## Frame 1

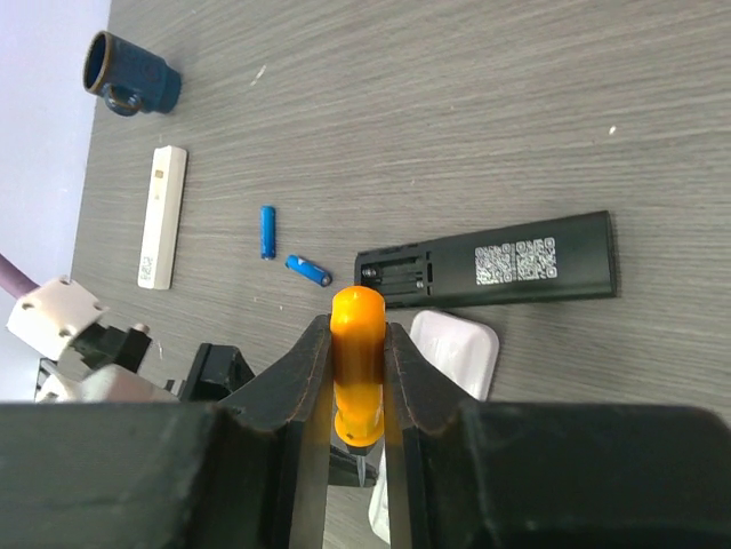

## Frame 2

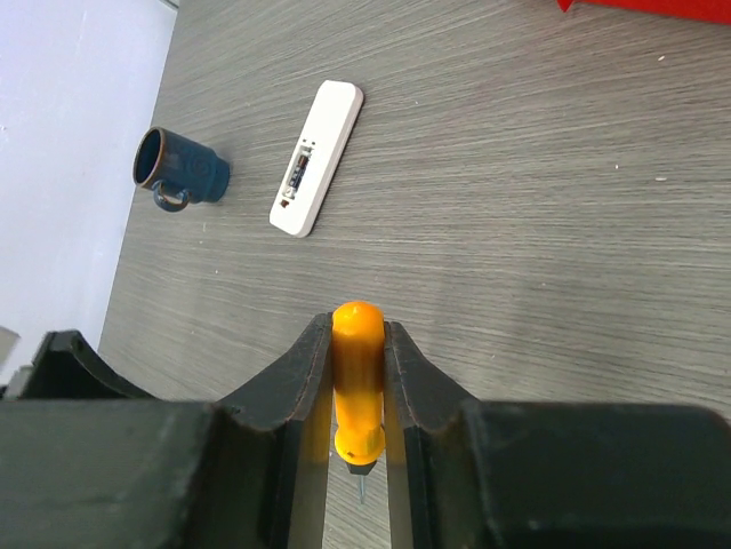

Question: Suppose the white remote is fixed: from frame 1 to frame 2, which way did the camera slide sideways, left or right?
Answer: Left.

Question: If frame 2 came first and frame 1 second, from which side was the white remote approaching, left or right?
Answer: Right.

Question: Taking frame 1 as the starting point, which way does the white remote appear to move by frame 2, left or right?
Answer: Right.

